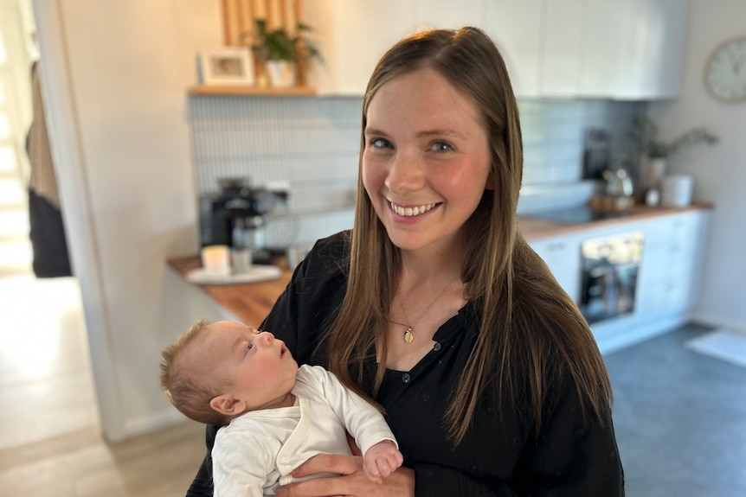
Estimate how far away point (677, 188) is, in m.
3.906
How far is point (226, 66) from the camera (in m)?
2.523
